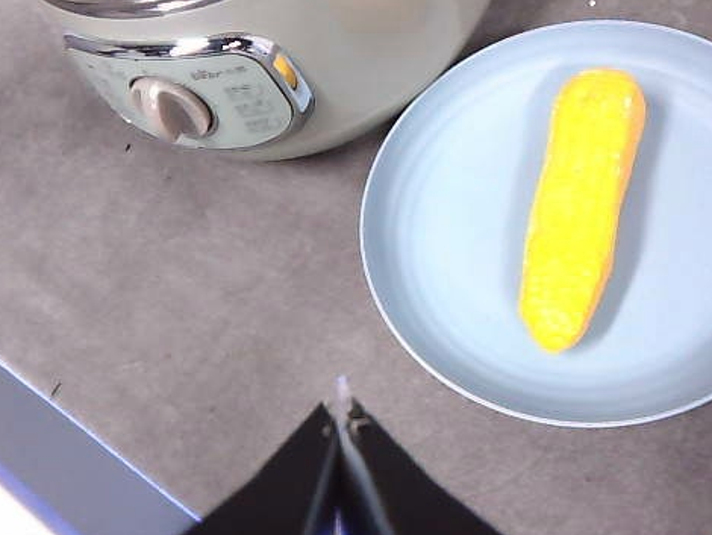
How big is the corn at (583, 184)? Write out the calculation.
Real size ≈ 13.0 cm
Edges: (548, 349), (608, 70)
Size in pixels = √((608 − 548)² + (349 − 70)²) = 285 px
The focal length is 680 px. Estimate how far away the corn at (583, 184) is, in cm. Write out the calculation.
Depth = focal length × real size / size in pixels = 680 × 13.0 / 285 = 31.0 cm
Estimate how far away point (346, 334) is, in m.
0.349
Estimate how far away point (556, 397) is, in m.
0.297
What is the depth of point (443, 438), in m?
0.316
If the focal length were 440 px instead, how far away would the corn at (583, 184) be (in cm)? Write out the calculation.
Depth = focal length × real size / size in pixels = 440 × 13.0 / 285 = 20.1 cm
